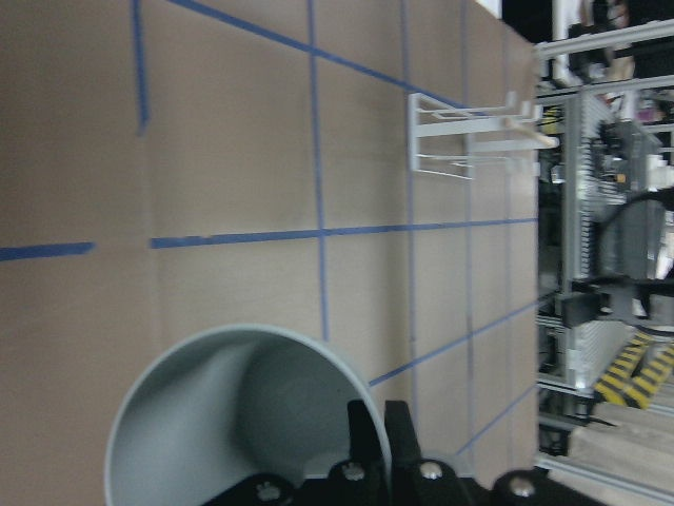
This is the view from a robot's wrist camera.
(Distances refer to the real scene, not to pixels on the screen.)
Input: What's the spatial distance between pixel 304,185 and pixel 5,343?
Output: 27.9 cm
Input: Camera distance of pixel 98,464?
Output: 40.6 cm
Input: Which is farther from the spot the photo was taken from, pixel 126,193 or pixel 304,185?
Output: pixel 304,185
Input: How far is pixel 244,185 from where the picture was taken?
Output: 44.6 cm
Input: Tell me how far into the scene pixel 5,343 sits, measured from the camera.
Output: 36.0 cm
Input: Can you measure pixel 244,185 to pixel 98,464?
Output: 26.7 cm
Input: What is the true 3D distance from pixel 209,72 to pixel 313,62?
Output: 10.7 cm
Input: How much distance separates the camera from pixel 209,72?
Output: 41.7 cm
